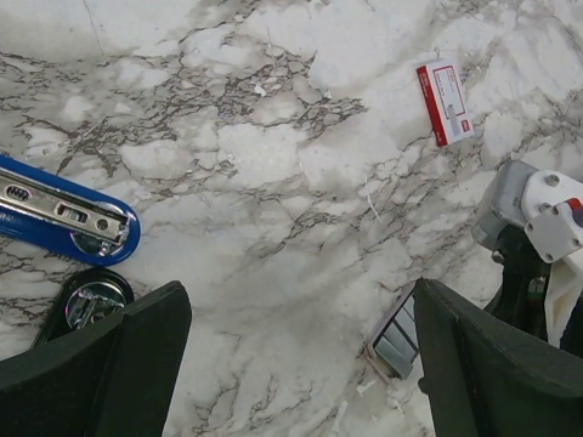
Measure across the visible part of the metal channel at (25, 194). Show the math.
Actual span ≈ 1.5 cm
Edges: (19, 211), (31, 179)
Apparent span = √((31 − 19)² + (211 − 179)²) = 34 px
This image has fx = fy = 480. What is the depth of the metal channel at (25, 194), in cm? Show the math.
Depth = focal length × actual span ÷ apparent span = 480 × 1.5 ÷ 34 = 21.2 cm
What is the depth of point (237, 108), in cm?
30.1
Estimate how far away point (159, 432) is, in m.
0.122
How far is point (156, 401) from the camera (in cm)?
11.9
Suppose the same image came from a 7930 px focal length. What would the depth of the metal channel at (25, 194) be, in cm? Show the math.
Depth = focal length × actual span ÷ apparent span = 7930 × 1.5 ÷ 34 = 349.9 cm
